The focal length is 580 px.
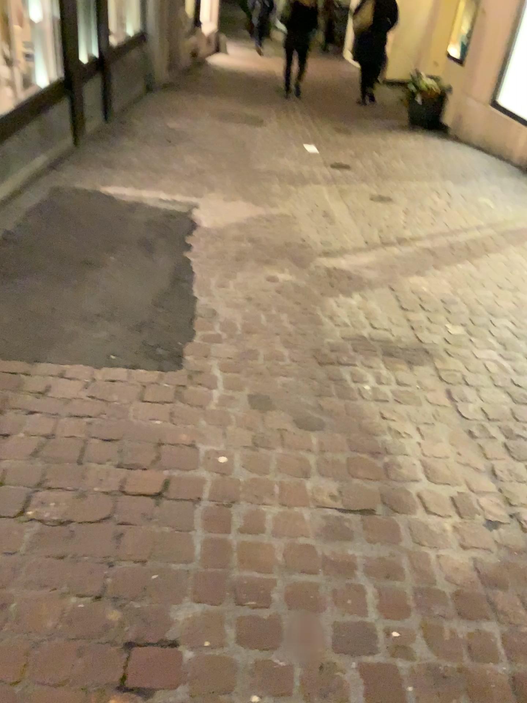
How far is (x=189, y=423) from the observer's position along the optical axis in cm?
189

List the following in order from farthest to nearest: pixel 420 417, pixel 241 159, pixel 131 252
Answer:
pixel 241 159 → pixel 131 252 → pixel 420 417

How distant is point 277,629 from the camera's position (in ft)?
4.29

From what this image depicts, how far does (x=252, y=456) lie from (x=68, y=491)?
540 mm

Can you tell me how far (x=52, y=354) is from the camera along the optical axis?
7.04ft

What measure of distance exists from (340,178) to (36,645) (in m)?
4.20

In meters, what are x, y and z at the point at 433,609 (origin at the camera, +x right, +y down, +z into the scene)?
(0.41, 0.64, 1.40)

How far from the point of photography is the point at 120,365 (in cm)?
213

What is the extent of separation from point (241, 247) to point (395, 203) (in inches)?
63.7

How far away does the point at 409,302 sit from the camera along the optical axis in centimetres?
288

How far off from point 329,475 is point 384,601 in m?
0.43

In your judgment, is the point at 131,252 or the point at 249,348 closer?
the point at 249,348

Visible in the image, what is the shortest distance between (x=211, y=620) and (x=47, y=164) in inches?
140

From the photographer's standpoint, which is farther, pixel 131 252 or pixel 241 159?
pixel 241 159

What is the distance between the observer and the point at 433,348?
2.51 meters

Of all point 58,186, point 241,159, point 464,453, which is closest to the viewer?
point 464,453

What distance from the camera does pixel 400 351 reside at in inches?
96.7

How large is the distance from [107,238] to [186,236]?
44 centimetres

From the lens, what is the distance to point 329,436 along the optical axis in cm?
191

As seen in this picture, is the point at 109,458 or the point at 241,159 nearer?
the point at 109,458

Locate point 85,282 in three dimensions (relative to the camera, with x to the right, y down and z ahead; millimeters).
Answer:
(-809, -278, 2654)

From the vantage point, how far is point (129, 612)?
1.30m

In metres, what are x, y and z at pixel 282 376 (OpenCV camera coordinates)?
(0.08, 0.12, 2.19)
